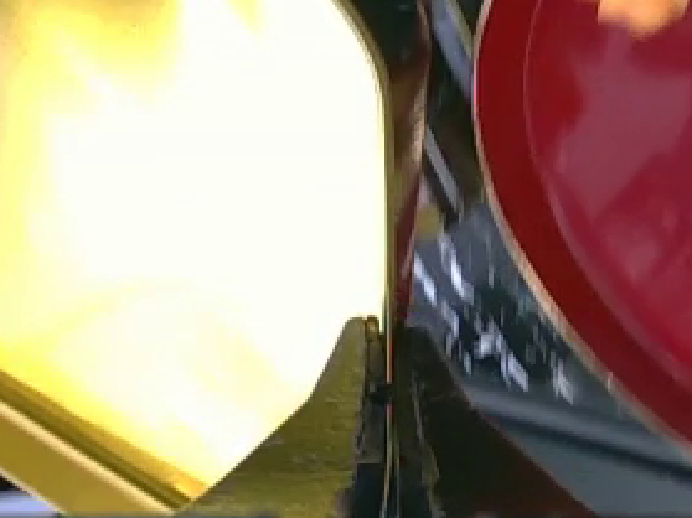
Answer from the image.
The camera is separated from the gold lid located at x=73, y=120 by 19 centimetres.
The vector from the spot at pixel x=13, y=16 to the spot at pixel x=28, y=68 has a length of 1 centimetre.
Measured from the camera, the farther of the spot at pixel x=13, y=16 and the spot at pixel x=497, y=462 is the spot at pixel x=13, y=16.
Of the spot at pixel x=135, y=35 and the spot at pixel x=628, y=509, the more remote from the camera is the spot at pixel x=135, y=35.
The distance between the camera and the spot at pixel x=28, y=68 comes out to 19 centimetres.
